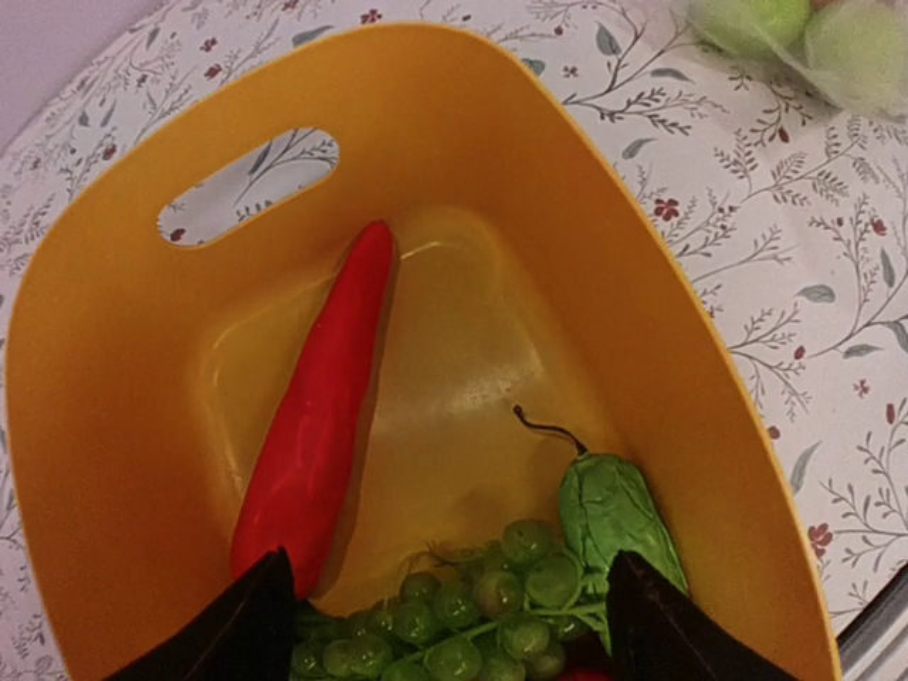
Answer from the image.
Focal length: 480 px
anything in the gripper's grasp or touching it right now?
Possibly the green grapes, but contact isn't clear
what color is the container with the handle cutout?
The container is orange-yellow.
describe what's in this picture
Two dark gripper fingers reach into an orange-yellow container holding a long red pepper-like item, green grapes and a wrinkled green item with a dark stem, all on a floral-patterned cloth.
Robot self-check: advance 68mm in gripper direction; still short of the green grapes near [475, 610]?
nope
